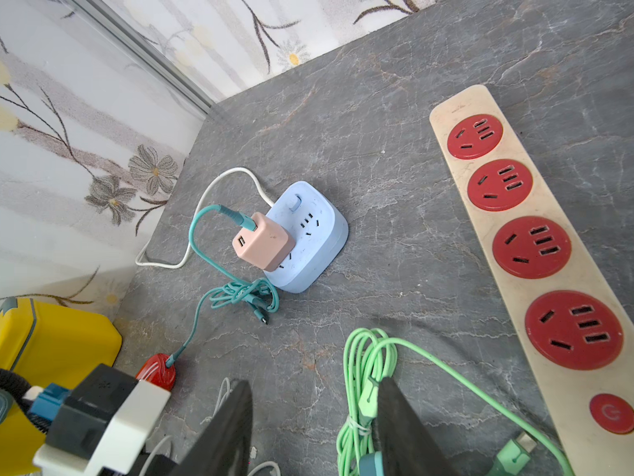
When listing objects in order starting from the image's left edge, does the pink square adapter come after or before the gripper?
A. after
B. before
B.
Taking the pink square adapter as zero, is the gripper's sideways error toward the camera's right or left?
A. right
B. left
A.
